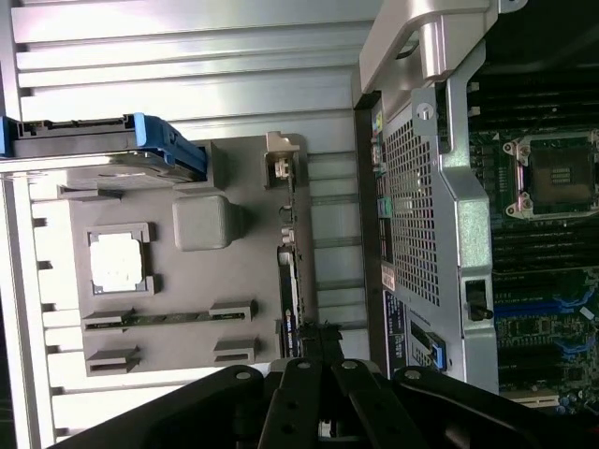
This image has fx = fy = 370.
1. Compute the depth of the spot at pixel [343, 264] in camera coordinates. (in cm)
Approx. 34.3 centimetres.
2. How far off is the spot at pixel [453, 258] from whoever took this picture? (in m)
Approx. 0.180 metres.
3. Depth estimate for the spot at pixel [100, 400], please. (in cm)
Approx. 34.5 centimetres.
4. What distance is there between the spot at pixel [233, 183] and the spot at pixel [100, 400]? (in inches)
Approx. 9.5 inches.
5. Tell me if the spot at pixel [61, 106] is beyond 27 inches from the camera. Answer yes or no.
No.
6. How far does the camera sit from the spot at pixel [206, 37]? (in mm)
Approx. 333 millimetres.
